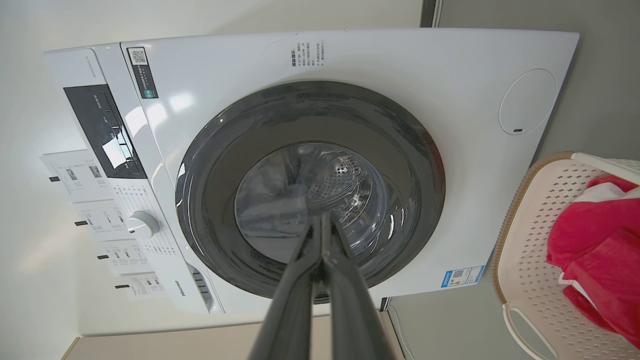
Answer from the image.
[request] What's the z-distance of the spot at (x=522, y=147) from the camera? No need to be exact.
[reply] Roughly 43 cm
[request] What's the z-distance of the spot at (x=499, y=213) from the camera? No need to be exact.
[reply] Roughly 51 cm
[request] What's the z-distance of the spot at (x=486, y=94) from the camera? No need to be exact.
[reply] Roughly 38 cm
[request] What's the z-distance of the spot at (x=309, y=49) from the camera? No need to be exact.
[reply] Roughly 33 cm
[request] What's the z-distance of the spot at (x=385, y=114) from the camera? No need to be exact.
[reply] Roughly 34 cm
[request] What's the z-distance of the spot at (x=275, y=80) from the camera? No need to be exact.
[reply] Roughly 34 cm
